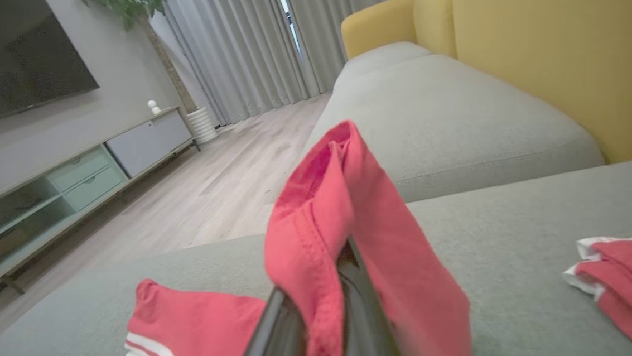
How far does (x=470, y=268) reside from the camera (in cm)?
20.8

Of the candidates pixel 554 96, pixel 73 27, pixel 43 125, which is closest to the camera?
pixel 554 96

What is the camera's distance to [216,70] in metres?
3.667

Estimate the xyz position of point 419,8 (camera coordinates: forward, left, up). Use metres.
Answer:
(1.957, -0.706, 1.158)

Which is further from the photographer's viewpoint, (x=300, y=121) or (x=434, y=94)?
(x=300, y=121)

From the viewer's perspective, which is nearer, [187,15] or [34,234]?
[34,234]

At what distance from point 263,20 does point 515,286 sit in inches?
146.91

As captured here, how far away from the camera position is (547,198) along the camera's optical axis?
0.262 metres

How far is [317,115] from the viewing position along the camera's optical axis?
2.565 m

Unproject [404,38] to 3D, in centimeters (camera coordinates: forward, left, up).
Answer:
(233.3, -72.5, 113.7)

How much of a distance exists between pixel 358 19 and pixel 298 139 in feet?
3.869

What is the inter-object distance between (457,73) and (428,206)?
65.7 cm

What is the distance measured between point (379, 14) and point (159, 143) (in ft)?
7.109

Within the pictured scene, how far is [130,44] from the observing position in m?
2.834

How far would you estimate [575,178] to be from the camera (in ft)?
0.930

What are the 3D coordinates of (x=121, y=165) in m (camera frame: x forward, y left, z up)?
(2.115, 1.477, 0.094)

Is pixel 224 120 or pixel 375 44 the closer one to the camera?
pixel 375 44

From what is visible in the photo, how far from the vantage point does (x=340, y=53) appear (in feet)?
10.978

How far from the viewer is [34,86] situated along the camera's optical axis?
6.256ft

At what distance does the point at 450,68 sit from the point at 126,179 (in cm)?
228.4

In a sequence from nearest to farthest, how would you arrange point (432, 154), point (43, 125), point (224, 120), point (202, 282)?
point (202, 282) < point (432, 154) < point (43, 125) < point (224, 120)

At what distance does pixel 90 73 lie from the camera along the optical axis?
2317mm

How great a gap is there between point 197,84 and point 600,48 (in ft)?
13.196
